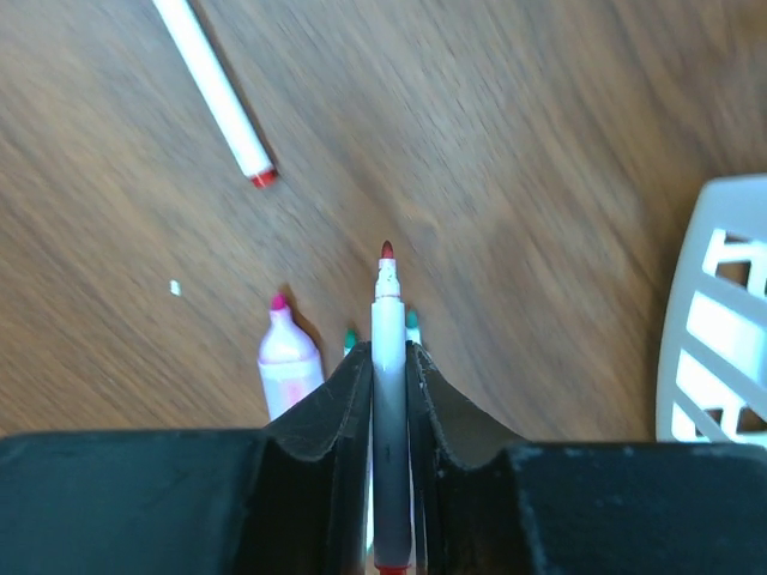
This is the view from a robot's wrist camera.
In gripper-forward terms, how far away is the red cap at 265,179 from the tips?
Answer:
5.2 cm
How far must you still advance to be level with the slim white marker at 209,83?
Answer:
6.7 cm
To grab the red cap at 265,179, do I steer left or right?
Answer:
Left
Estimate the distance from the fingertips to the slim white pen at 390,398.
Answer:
3.1 cm
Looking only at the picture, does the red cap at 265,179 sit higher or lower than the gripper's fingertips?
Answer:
Higher
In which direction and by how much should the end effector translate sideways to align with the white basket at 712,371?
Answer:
Right: 10.2 cm
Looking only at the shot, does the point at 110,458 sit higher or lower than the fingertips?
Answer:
Lower
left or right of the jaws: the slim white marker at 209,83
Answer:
Left
